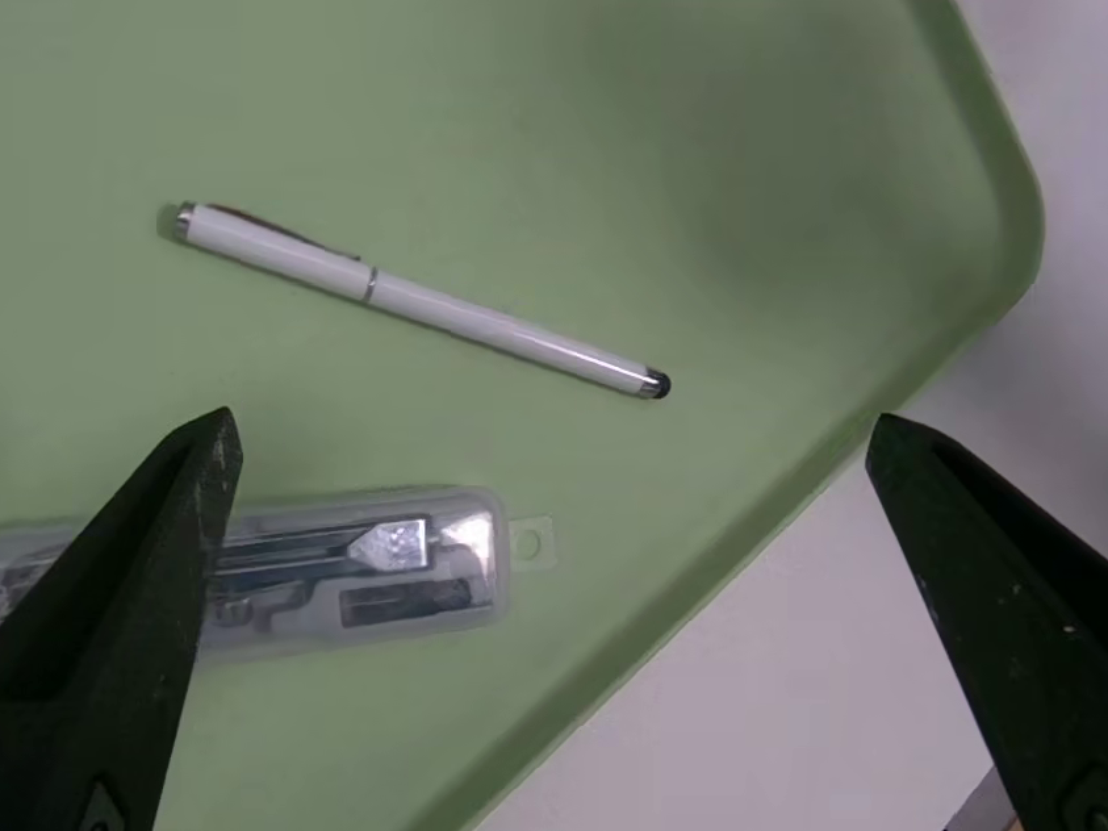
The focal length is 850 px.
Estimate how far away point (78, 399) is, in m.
0.191
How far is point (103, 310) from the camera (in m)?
0.193
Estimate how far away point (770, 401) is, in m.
0.267
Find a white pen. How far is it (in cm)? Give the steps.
Position in the image: (414, 299)
Endpoints: (175, 214), (668, 392)
Apparent size = sqrt((668 - 175)**2 + (392 - 214)**2) = 524 px
Real size ~ 13.8 cm
Distance from the camera = focal length * real size / apparent size = 850 * 13.8 / 524 = 22.4 cm
